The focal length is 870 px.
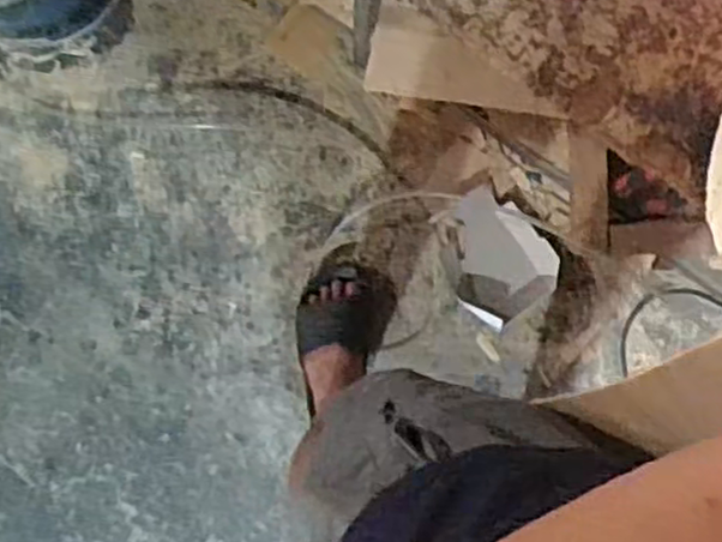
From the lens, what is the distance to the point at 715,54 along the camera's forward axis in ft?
1.778

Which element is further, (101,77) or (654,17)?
(101,77)

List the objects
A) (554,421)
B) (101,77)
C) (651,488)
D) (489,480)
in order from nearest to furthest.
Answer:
(651,488), (489,480), (554,421), (101,77)

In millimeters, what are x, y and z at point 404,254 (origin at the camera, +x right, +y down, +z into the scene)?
(65, -24, 1260)

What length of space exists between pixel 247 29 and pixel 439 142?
1.011ft

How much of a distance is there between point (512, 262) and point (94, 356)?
0.598m

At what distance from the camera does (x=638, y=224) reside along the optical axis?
1.062m

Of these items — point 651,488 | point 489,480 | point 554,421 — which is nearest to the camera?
point 651,488

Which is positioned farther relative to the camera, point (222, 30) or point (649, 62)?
point (222, 30)

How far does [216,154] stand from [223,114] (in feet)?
0.183

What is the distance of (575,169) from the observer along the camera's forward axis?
1053 mm

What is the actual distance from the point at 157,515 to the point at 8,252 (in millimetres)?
414

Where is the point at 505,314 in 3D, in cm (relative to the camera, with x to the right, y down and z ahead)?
(21.5, 6.4, 128.1)

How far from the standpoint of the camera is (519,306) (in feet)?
4.208

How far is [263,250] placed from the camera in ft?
4.081

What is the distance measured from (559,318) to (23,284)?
0.745m

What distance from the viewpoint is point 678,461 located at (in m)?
0.296

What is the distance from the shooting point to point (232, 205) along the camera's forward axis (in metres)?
1.242

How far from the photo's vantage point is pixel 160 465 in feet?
4.219

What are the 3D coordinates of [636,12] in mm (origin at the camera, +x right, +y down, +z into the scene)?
(178, -168, 540)

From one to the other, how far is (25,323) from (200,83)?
1.299 feet

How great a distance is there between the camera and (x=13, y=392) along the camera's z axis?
49.52 inches
